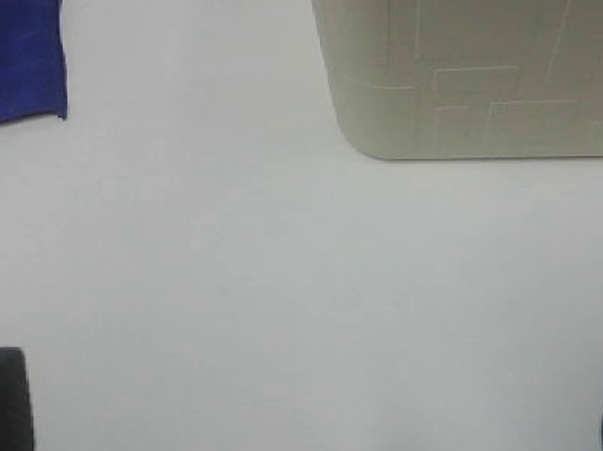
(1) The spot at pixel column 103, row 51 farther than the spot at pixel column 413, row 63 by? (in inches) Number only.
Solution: 5.4
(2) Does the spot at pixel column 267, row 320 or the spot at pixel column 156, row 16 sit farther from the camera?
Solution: spot at pixel column 156, row 16
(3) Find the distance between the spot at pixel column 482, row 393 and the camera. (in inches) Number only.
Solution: 12.9
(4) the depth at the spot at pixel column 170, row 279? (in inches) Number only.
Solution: 14.6
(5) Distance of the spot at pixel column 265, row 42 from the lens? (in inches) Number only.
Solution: 17.6
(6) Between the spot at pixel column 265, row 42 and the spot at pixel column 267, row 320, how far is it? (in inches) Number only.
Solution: 7.0
